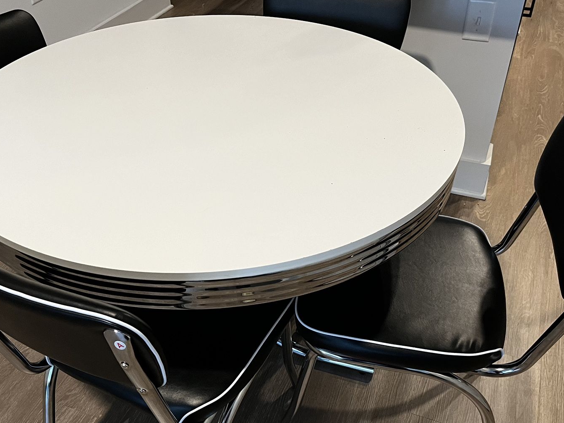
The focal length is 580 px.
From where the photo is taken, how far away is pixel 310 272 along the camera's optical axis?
2.77ft

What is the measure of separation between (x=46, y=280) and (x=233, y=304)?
290 mm

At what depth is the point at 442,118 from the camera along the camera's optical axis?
1.11 meters

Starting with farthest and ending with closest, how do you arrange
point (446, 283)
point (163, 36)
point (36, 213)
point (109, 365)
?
point (163, 36), point (446, 283), point (36, 213), point (109, 365)

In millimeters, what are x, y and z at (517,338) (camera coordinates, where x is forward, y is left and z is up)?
(1620, -661, -356)

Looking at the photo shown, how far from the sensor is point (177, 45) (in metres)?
1.43

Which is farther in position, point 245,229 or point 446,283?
point 446,283

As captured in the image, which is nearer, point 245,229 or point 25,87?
point 245,229

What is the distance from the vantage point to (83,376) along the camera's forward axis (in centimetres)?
100

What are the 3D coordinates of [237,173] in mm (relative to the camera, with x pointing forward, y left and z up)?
(980, 76, 64)

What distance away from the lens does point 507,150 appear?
2.40 metres

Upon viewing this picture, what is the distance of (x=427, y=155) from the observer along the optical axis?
3.34ft

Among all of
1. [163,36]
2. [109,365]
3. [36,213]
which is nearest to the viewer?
[109,365]

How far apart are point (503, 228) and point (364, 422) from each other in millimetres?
938

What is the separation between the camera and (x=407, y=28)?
1.96m

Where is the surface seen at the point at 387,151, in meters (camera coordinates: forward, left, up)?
(1.03, -0.19, 0.11)

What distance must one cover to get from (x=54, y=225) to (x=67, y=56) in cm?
66

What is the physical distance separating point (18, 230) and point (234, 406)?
46cm

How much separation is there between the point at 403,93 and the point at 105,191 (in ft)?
2.06

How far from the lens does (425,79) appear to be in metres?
1.24

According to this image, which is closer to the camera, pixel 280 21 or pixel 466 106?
pixel 280 21

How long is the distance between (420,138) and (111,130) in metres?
0.58

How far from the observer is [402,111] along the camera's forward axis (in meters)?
1.14
